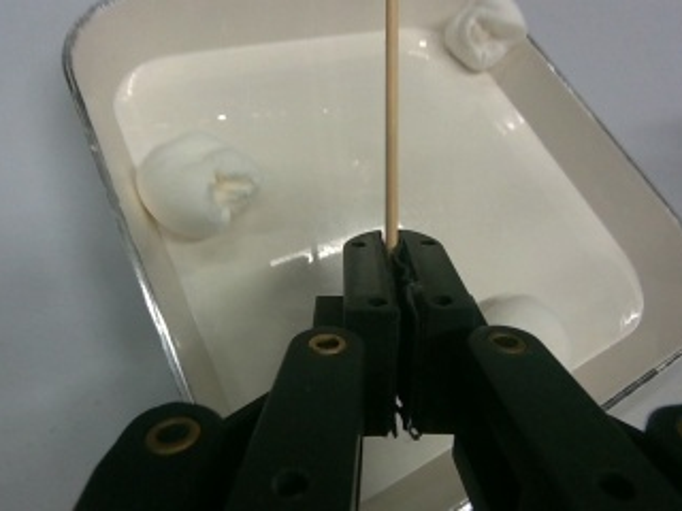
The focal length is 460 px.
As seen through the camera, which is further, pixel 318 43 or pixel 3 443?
pixel 318 43

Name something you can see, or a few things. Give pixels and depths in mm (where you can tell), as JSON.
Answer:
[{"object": "thin bare wooden skewer", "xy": [391, 118]}, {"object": "white square tray", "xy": [207, 299], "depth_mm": 112}]

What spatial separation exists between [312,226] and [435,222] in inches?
1.51

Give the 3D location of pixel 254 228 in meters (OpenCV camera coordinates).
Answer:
(-0.023, -0.007, 0.124)

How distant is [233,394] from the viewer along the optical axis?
104 millimetres

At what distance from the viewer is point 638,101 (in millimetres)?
200

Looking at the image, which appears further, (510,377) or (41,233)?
(41,233)

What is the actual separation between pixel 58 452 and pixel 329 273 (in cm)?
7.1

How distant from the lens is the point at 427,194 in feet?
0.473

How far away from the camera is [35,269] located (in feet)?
0.352

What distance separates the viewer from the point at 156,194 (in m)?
0.106

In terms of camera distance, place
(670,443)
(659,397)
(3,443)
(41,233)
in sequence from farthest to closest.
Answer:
(659,397), (41,233), (3,443), (670,443)

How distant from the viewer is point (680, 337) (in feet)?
0.414

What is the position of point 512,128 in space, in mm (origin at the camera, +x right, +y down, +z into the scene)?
(63, -46, 168)

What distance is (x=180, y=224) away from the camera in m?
0.108

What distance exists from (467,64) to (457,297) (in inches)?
5.05

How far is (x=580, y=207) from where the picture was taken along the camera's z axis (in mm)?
158

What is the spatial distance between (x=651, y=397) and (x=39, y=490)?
15.5 centimetres
